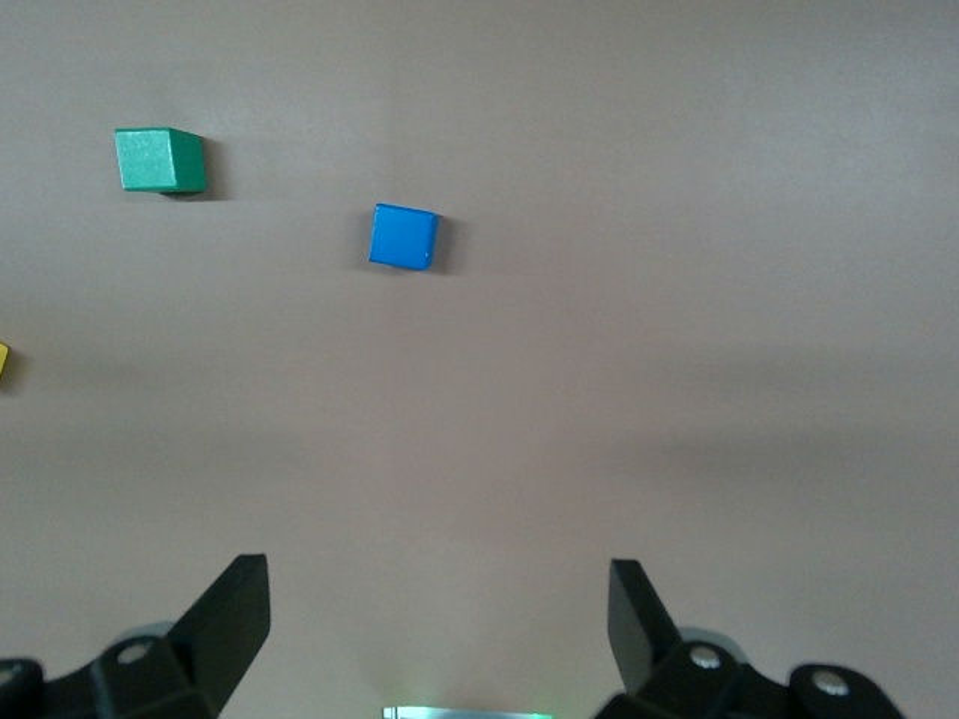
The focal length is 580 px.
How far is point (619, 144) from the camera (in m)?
0.51
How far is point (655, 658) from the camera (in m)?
0.11
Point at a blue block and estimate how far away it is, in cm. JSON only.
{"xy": [405, 231], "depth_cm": 48.1}
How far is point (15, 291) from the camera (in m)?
0.56
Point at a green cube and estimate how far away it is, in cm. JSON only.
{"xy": [161, 158], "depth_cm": 47.6}
